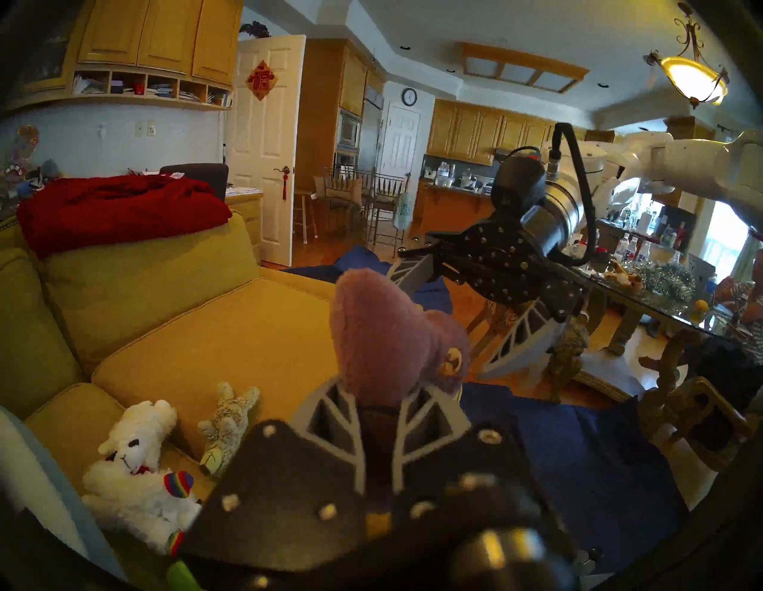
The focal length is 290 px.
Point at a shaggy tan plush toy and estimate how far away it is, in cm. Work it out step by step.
Pixel: (227, 420)
Edge pixels: (202, 469), (237, 396)
Apparent span = sqrt((237 - 202)^2 + (469 - 396)^2) = 81 px
Actual span ≈ 11.4 cm
Distance = focal length * actual span / apparent span = 290 * 11.4 / 81 = 40.8 cm
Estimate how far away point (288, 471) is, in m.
0.063
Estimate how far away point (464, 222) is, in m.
4.026
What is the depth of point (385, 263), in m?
3.207
